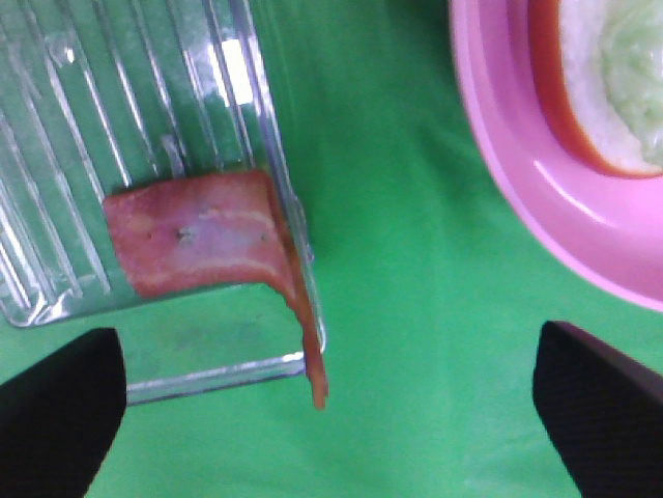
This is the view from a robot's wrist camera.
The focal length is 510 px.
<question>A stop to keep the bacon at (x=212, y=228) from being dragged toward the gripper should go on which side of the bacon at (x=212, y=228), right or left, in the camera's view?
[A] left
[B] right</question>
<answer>B</answer>
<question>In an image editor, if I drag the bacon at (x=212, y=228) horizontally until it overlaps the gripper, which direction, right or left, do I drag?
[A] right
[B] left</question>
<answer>A</answer>
